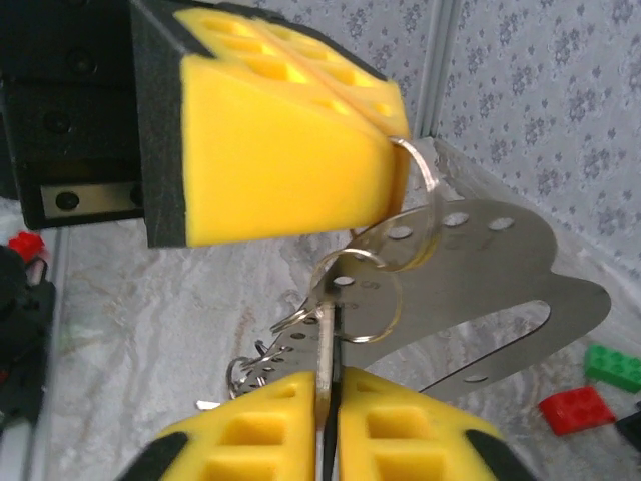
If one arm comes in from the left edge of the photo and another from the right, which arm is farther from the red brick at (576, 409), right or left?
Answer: left
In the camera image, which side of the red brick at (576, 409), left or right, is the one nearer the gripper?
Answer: left
